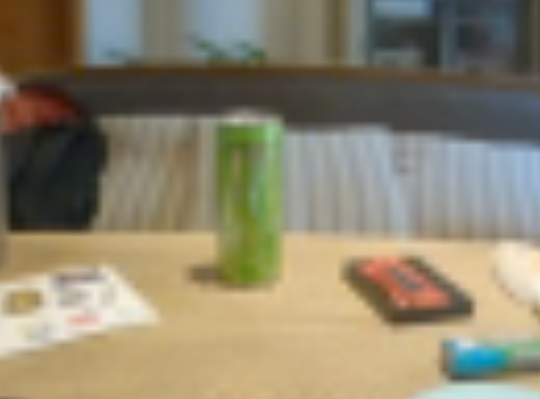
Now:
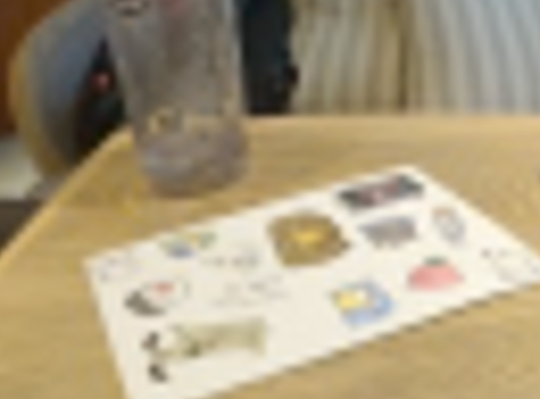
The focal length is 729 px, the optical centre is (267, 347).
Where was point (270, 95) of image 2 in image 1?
[70, 219]
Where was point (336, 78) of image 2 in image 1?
[130, 208]
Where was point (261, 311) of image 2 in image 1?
out of view
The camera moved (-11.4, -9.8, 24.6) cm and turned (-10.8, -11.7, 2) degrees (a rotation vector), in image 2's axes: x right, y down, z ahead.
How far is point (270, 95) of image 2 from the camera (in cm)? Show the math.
Match in image 1: (70, 219)
Lens distortion: too large to triangulate
Estimated depth ≈ 114.6 cm
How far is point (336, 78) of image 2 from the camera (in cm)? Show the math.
Match in image 1: (130, 208)
Lens distortion: too large to triangulate
Estimated depth ≈ 116.7 cm
